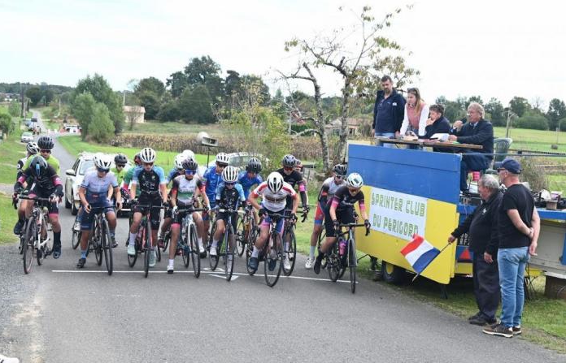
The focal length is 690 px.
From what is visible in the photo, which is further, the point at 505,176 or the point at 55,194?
the point at 55,194

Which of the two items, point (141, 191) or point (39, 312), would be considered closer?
point (39, 312)

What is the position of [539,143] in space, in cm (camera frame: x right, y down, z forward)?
(1868, -278, 5062)

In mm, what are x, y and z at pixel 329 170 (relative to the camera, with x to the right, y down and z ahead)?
(2072, -505, 30800)

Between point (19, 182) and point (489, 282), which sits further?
point (19, 182)

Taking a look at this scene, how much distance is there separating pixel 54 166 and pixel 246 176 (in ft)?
11.3

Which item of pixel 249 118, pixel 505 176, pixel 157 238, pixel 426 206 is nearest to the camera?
pixel 505 176

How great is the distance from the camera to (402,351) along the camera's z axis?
7.55 m

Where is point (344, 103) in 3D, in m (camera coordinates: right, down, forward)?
(2.68, -3.40, 30.30)

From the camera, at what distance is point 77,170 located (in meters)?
22.4

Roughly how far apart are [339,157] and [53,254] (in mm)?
21207

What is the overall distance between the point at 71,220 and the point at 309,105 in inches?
689

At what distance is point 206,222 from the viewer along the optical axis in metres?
13.5

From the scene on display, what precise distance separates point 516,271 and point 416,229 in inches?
95.2

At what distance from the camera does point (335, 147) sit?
35.4 meters

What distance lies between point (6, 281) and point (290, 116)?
72.1 ft

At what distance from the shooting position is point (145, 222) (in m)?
11.8

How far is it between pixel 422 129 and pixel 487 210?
3183 mm

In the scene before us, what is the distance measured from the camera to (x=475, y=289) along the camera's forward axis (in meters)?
9.30

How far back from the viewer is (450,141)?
35.3 ft

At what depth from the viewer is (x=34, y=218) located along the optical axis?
11510 millimetres

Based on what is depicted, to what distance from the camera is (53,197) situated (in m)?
11.7

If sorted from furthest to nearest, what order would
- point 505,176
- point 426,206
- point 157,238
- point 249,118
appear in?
point 249,118 → point 157,238 → point 426,206 → point 505,176
